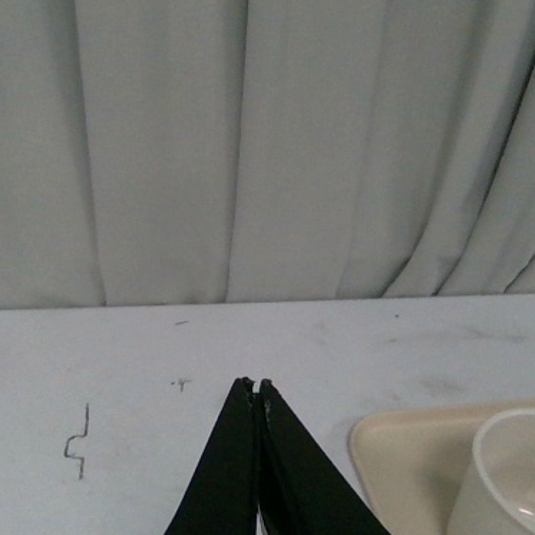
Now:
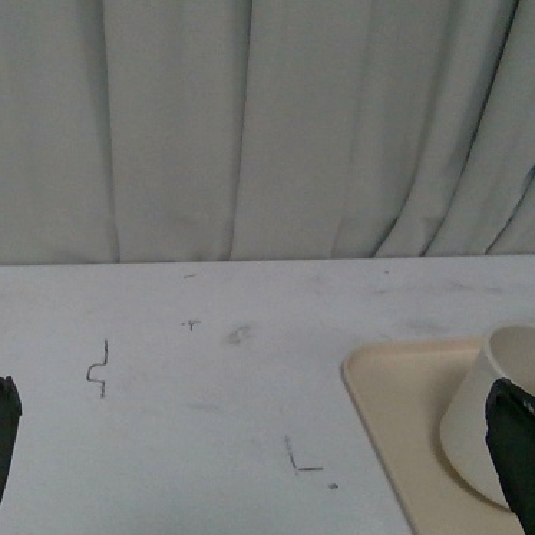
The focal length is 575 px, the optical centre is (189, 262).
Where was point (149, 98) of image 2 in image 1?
[132, 137]
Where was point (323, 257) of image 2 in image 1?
[327, 298]
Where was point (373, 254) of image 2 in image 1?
[382, 294]
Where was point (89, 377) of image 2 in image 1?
[67, 453]
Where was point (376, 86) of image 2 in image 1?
[387, 120]
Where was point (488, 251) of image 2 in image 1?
[508, 290]
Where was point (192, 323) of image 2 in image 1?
[183, 382]
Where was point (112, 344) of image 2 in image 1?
[94, 410]
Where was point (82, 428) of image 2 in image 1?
[56, 519]
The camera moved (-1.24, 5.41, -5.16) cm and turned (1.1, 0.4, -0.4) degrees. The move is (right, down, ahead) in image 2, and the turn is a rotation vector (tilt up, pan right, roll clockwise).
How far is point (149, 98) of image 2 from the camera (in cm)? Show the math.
Same point in image 1: (132, 137)
Lens distortion: small
Corrected for the turn = (132, 137) rotated by (-1.1, -0.4, 0.4) degrees = (129, 148)
Shift in y = 148 - 98 = 50 px
Pixels from centre = 148 - 262 = -114 px
Depth = (focal length × move down - pixels from centre × move ahead) / shift = (575 × 5.41 - (-114) × (-5.16)) / 50 = (3110.75 - 588.24) / 50 = 2522.51 / 50 = 50.5 cm
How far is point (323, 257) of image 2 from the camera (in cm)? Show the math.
Same point in image 1: (327, 298)
Lens distortion: small
Corrected for the turn = (327, 298) rotated by (-1.1, -0.4, 0.4) degrees = (323, 310)
Shift in y = 310 - 257 = 53 px
Pixels from centre = 310 - 262 = 48 px
Depth = (focal length × move down - pixels from centre × move ahead) / shift = (575 × 5.41 - 48 × (-5.16)) / 53 = (3110.75 - (-247.68)) / 53 = 3358.43 / 53 = 63.4 cm
